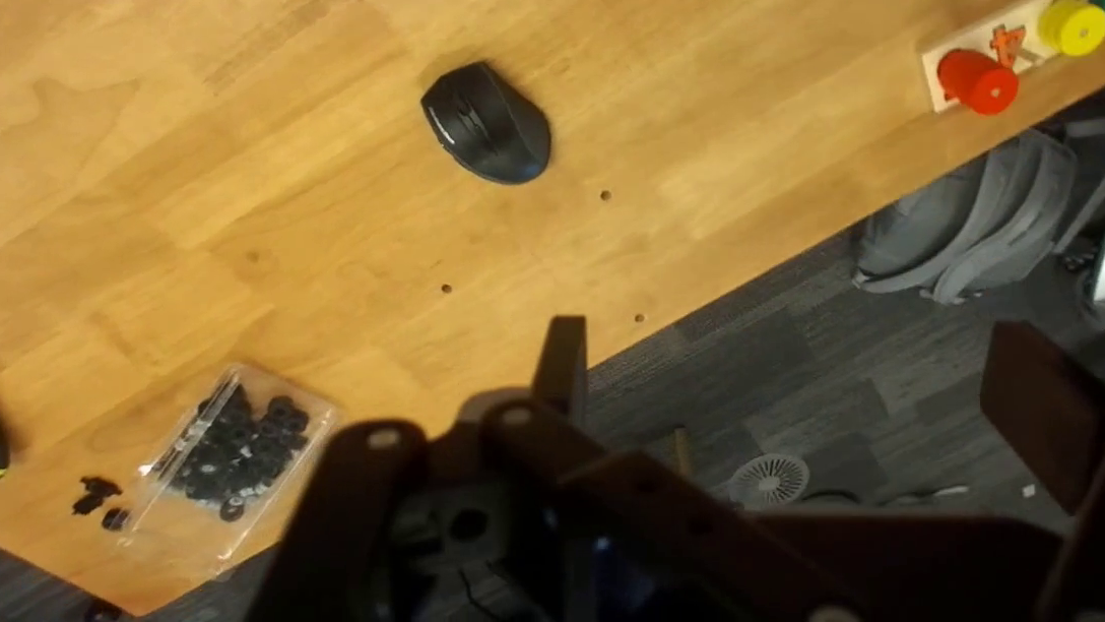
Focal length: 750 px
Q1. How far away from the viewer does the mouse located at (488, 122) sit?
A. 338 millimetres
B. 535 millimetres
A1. B. 535 millimetres

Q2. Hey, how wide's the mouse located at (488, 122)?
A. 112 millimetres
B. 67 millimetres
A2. B. 67 millimetres

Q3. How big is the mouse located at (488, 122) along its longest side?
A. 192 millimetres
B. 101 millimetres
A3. B. 101 millimetres

